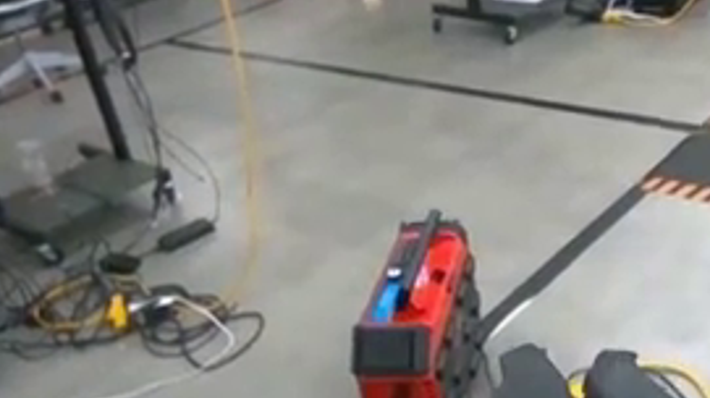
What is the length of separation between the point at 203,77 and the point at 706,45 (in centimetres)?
254.8

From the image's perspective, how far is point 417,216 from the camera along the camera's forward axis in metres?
2.928

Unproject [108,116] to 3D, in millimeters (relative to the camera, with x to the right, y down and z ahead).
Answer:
(-907, -307, 3429)

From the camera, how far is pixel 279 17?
5502 mm

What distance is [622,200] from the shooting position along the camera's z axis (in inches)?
108.63

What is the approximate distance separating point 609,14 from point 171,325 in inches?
119.48

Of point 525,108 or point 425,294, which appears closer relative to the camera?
point 425,294

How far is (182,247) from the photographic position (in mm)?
3024

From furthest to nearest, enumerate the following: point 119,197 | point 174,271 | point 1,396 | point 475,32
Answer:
point 475,32, point 119,197, point 174,271, point 1,396

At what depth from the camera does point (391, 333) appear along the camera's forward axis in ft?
5.442

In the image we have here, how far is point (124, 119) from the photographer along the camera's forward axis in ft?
12.807

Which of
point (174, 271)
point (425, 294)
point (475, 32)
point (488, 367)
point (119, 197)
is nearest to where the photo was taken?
point (425, 294)

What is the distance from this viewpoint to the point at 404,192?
10.145ft

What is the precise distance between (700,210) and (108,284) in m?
1.892

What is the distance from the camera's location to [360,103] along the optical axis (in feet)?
13.056

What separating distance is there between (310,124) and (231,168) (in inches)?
18.54

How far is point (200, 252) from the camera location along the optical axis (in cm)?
298.1

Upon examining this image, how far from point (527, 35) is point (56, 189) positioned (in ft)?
7.995

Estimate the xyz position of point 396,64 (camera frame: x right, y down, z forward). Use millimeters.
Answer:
(231, -685, 4398)

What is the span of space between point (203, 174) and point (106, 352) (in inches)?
45.13

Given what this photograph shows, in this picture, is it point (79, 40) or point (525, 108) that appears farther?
point (525, 108)

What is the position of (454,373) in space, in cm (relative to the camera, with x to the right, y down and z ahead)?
(22.2, 38.2, 183.9)

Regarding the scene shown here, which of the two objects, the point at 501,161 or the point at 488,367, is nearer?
the point at 488,367
